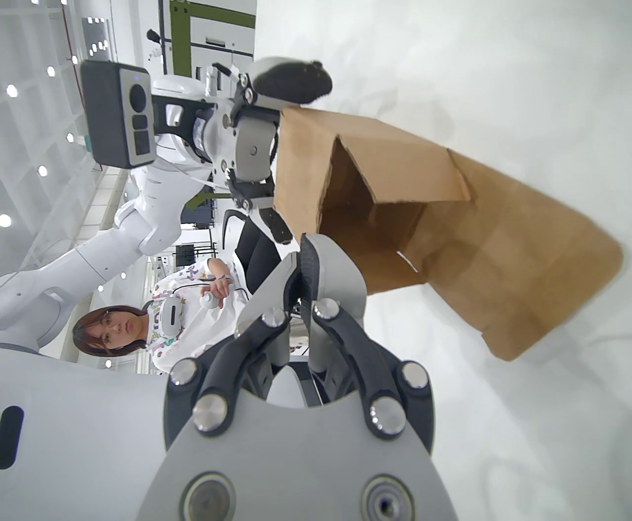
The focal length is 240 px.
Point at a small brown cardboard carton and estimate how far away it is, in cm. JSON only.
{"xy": [415, 212], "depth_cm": 16.9}
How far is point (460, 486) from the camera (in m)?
0.151
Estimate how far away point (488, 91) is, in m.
0.115
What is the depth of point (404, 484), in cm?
4.3
